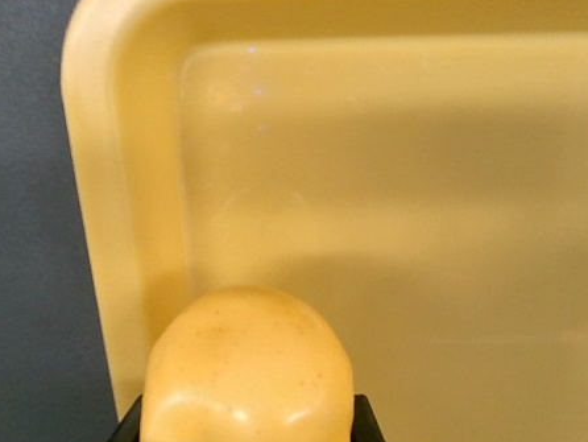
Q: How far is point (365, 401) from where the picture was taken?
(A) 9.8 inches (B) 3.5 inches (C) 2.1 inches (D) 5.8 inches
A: D
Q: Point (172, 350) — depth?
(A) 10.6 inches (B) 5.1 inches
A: B
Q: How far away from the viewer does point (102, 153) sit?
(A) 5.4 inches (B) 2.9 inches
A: A
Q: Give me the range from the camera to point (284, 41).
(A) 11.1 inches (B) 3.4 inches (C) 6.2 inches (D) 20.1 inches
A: C
